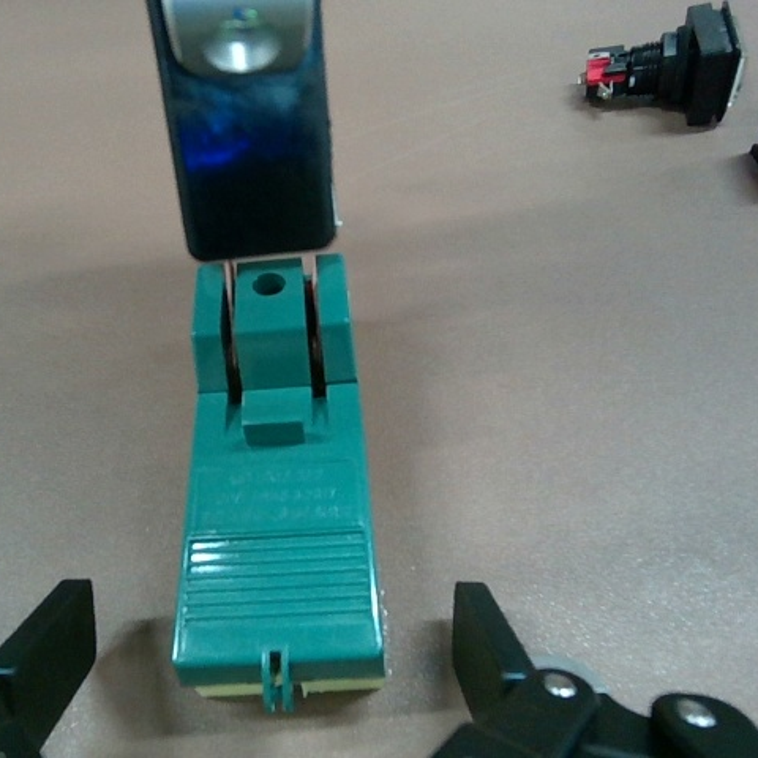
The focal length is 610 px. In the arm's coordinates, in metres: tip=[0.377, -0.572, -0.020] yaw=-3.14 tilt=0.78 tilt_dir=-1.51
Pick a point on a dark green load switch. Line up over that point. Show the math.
Dark green load switch: at (277, 536)
Going straight down, the gripper lands at: (274, 617)
Offset right in the picture ≈ 0.006 m
Offset up in the picture ≈ 0.003 m
Picture right, in the arm's axes = (cos(yaw), sin(yaw)) = (cos(-3.14), sin(-3.14)) = (-1.000, -0.002)
Picture up, in the arm's axes = (-sin(yaw), cos(yaw)) = (0.002, -1.000)
Move = offset right × picture right + offset up × picture up = 0.006 × (-1.000, -0.002) + 0.003 × (0.002, -1.000) = (-0.006, -0.003) m
New position = tip + move = (0.377, -0.572) + (-0.006, -0.003) = (0.371, -0.575) m
Distance to move = √((-0.006)² + (-0.003)²) = 0.007 m
Lined up already (within 0.02 m)? 0.007 < 0.02, so yes
